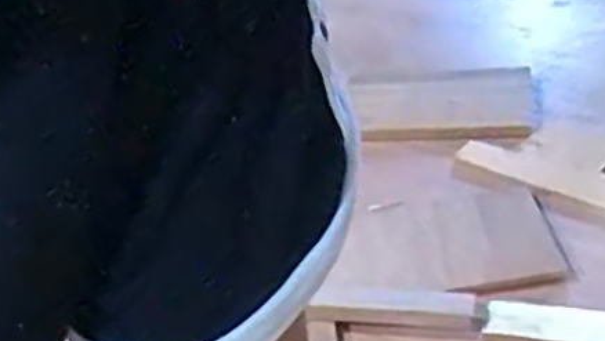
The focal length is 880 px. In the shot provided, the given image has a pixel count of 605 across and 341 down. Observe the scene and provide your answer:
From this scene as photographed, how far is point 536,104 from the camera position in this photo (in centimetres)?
99.2

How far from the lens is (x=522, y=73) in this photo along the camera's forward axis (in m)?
1.035

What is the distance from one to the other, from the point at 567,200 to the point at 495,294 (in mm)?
147

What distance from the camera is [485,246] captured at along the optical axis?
0.806m

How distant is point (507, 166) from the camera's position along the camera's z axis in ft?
2.950

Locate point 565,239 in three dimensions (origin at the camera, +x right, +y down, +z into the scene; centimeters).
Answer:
(24.7, 6.5, 80.6)

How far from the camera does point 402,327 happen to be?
0.727 meters

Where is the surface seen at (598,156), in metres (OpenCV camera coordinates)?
(0.305, -0.014, 0.882)

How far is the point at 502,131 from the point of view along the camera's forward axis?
971 mm

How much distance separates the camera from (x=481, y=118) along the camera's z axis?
3.286 ft

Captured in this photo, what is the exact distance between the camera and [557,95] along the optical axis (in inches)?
40.29

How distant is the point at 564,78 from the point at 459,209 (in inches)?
12.64

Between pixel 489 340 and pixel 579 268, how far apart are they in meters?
0.122

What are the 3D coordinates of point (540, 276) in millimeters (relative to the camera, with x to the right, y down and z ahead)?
(213, 95, 770)

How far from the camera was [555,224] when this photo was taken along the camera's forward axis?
824 millimetres

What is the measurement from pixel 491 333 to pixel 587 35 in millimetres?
560
